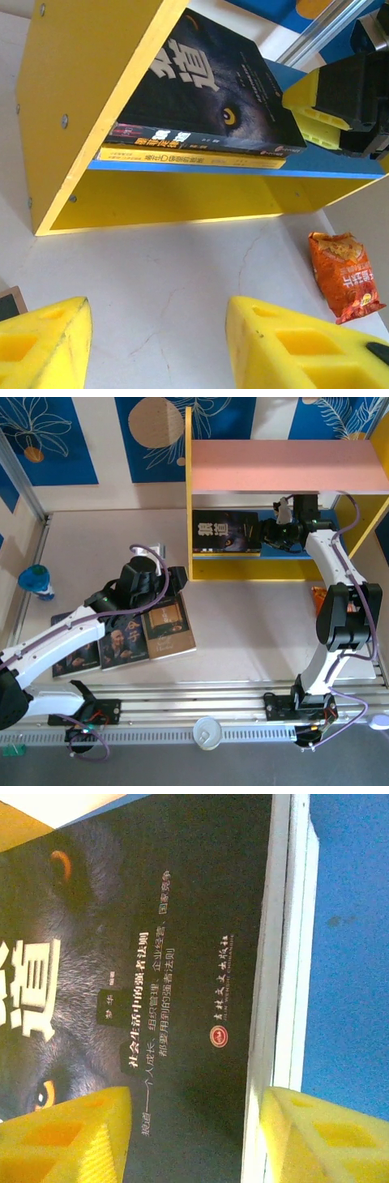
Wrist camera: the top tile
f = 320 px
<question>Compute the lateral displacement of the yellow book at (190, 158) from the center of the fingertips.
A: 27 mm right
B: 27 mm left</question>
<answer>A</answer>
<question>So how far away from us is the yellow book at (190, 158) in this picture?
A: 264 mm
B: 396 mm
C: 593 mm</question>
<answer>A</answer>
